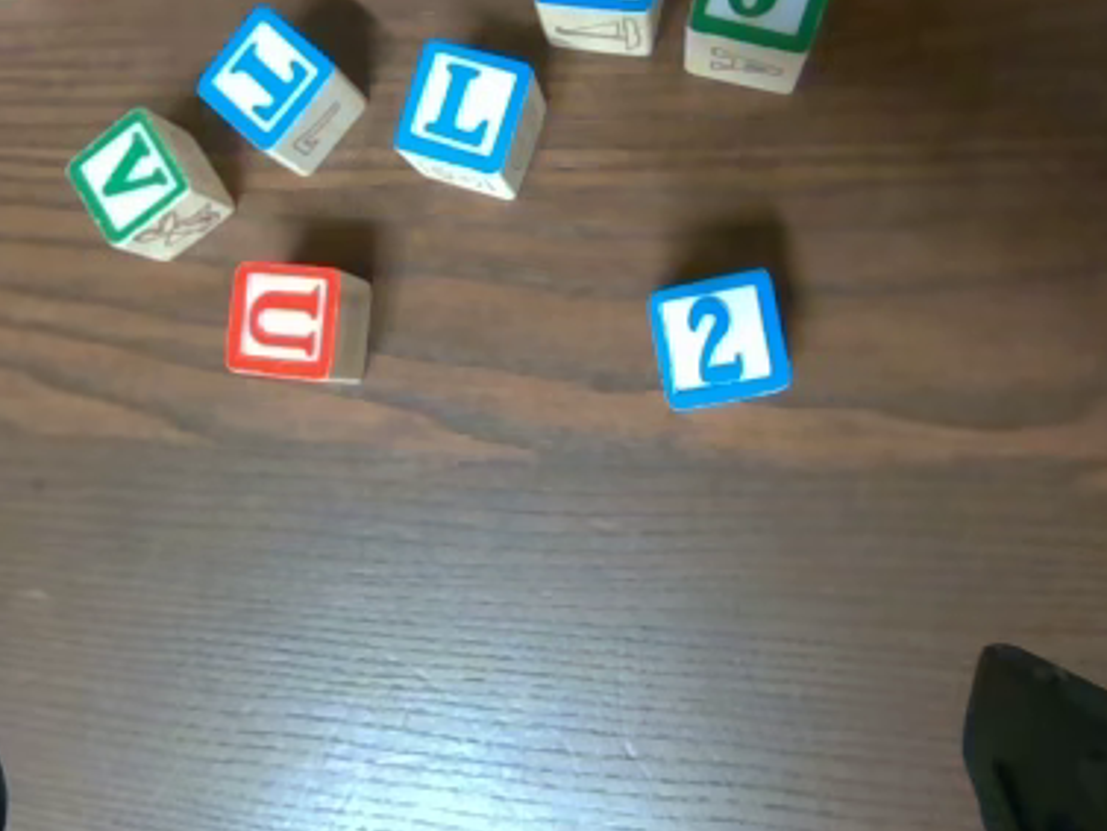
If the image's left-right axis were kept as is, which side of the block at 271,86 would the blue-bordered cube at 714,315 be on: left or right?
right
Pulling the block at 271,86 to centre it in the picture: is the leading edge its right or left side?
right
